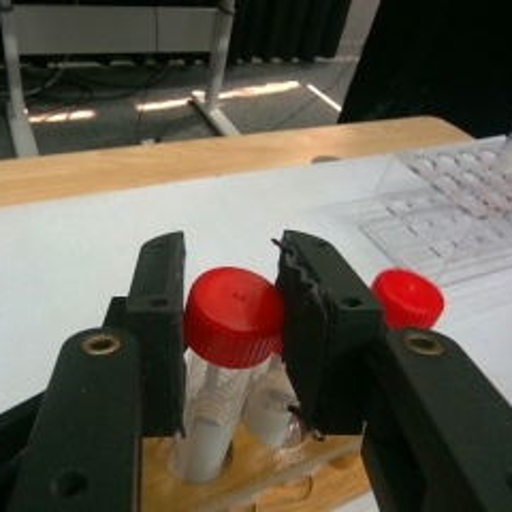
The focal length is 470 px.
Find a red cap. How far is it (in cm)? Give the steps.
Position in the image: (235, 306)
Edge pixels: (221, 366), (245, 271)
Span in the image = √((245 - 221)² + (366 - 271)²) = 98 px
True span ≈ 1.9 cm
Distance from the camera = focal length · true span / span in the image = 470 · 1.9 / 98 = 9.1 cm
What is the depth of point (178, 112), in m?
1.88
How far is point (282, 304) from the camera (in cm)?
9.1
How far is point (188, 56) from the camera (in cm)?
225.1
